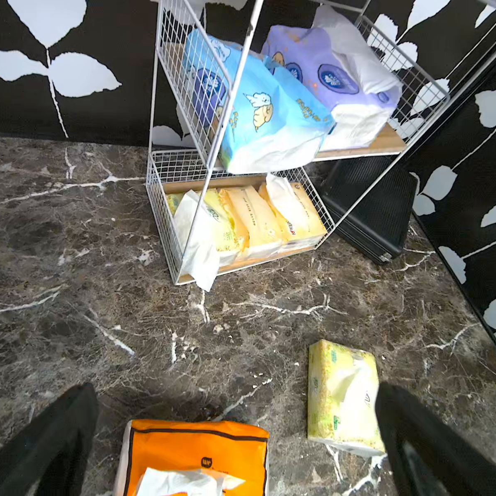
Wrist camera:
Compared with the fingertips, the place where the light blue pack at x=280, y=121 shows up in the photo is higher.
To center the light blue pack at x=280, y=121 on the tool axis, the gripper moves 1.3 inches to the right and 2.6 inches up.
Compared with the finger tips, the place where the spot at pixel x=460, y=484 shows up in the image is lower.
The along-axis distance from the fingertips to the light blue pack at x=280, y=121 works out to 7.5 inches.
